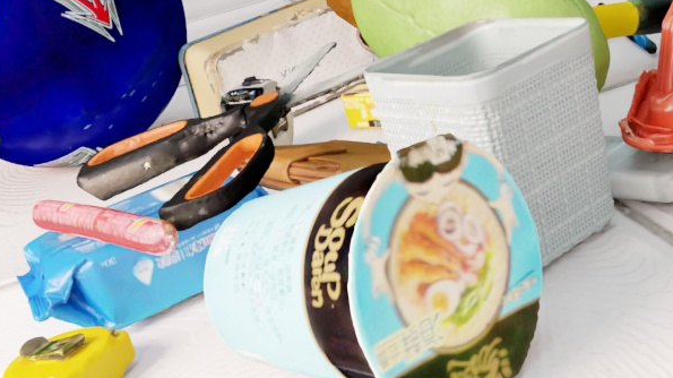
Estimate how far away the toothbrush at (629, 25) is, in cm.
90.5
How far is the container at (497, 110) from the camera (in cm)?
53.5
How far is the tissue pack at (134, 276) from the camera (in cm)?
60.6
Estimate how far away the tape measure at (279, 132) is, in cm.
79.9
